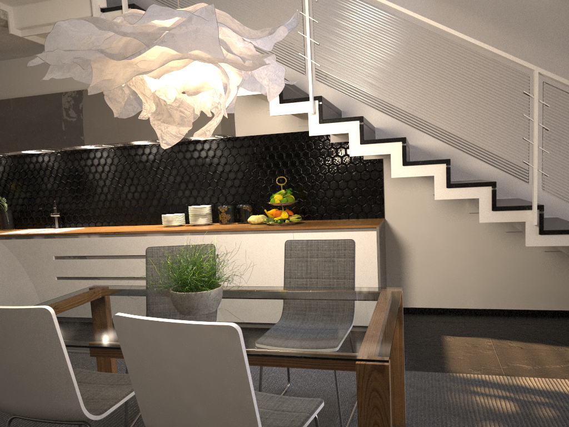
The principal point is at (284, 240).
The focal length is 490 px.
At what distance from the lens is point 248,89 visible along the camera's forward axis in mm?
2511

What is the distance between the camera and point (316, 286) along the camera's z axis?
2.88 m

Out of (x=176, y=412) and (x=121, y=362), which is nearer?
(x=176, y=412)

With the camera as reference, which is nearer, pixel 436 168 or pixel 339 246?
pixel 339 246

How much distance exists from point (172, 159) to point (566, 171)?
11.3 ft

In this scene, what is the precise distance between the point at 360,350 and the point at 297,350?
21 centimetres

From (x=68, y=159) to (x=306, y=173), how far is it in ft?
8.58

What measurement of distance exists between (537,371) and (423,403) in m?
0.90

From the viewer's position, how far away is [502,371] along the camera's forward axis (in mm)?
3126

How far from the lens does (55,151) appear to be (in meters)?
5.23

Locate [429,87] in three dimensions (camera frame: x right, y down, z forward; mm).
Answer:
(983, -1038, 3329)

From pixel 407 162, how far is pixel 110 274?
288cm

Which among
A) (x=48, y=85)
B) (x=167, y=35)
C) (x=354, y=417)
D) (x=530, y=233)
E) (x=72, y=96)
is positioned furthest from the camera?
(x=48, y=85)

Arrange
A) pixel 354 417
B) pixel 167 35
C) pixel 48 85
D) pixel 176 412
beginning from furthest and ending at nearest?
pixel 48 85 > pixel 354 417 > pixel 167 35 > pixel 176 412

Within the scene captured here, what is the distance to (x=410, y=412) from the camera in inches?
104

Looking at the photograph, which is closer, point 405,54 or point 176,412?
point 176,412

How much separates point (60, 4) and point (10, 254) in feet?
7.95

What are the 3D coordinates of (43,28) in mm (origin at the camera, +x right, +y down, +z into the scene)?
(-2025, -1781, 4137)

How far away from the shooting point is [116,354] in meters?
1.83

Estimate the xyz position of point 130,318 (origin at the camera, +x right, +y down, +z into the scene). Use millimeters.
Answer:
(-437, 220, 1395)

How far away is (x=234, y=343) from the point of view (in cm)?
128

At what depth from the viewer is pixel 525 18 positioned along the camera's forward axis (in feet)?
13.0

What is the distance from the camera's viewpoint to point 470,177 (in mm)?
4220
